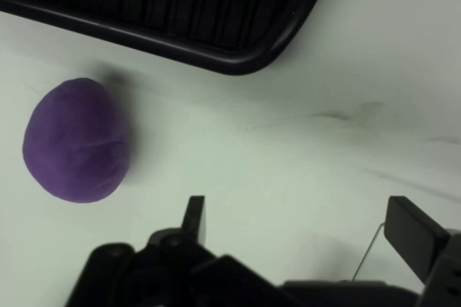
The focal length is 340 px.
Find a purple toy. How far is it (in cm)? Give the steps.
Pixel: (77, 141)
Opposite edges: (46, 95), (110, 194)
Apparent size = √((110 - 46)² + (194 - 95)²) = 118 px
Real size ≈ 7.7 cm
Distance from the camera = focal length × real size / apparent size = 340 × 7.7 / 118 = 22.2 cm
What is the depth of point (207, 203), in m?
0.264
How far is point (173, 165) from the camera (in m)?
0.262
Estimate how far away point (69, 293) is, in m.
0.326
